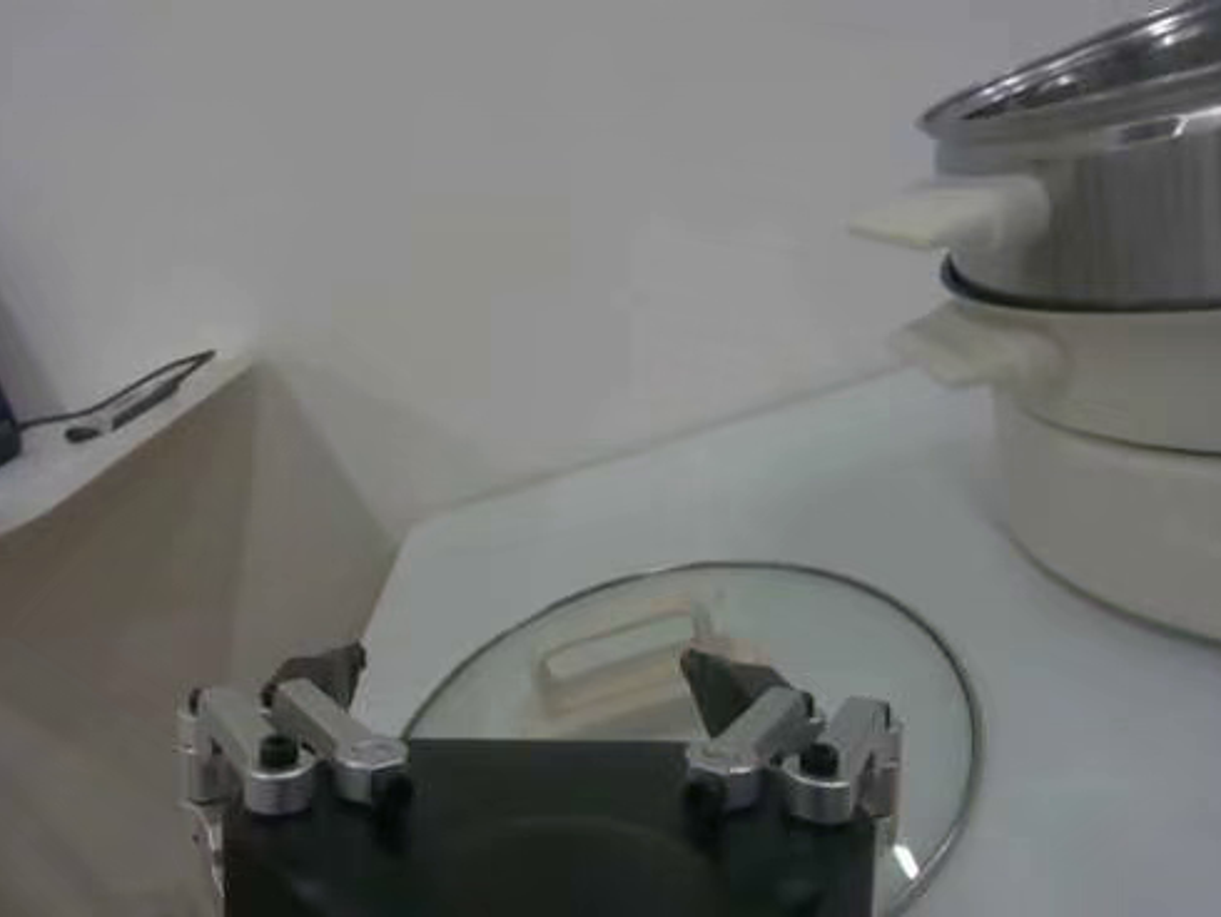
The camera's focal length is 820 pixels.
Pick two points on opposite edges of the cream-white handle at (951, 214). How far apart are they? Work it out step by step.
True size ≈ 8.1 cm
Opposite edges: (853, 219), (1049, 210)
Size in pixels = √((1049 - 853)² + (219 - 210)²) = 196 px
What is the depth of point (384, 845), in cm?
13.8
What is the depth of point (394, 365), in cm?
73.6
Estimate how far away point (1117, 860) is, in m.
0.27
